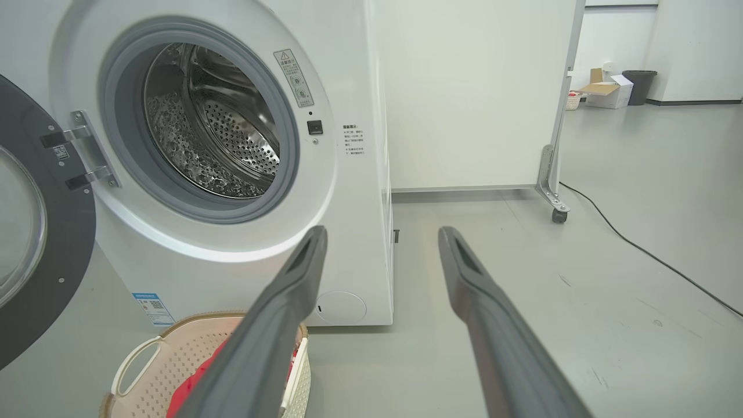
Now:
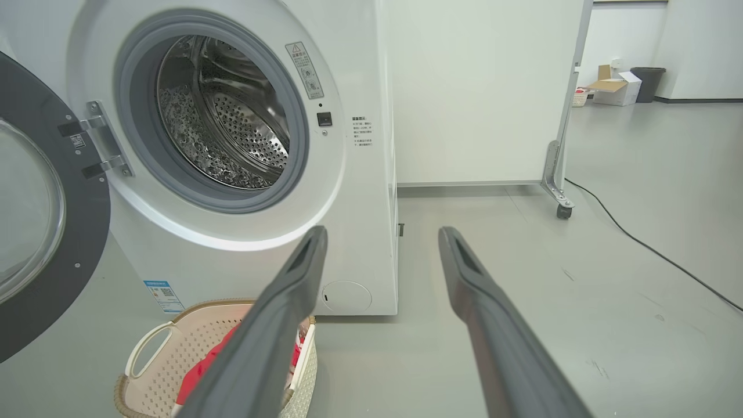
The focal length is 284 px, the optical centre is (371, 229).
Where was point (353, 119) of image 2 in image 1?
[344, 128]
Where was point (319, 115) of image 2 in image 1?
[309, 123]
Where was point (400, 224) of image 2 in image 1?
[395, 230]
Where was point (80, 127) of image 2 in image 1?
[64, 137]
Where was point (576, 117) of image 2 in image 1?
[569, 120]
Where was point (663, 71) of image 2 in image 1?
[654, 73]
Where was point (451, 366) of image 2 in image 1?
[448, 377]
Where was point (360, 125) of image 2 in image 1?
[351, 133]
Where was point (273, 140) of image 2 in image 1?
[265, 147]
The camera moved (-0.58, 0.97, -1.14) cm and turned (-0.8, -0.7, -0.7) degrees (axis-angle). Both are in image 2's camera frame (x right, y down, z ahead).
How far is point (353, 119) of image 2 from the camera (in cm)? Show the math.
Same point in image 1: (344, 128)
Lens distortion: small
With the camera's turn undone = (344, 128) rotated by (0.8, 0.7, 0.7) degrees = (349, 123)
Disparity in x = 349 - 353 = -4 px, too small to triangulate
Depth by eye ≈ 42.9 cm
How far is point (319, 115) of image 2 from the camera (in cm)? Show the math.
Same point in image 1: (309, 123)
Lens distortion: small
With the camera's turn undone = (309, 123) rotated by (0.8, 0.7, 0.7) degrees = (314, 118)
Disparity in x = 314 - 319 = -5 px, too small to triangulate
Depth by eye ≈ 44.7 cm
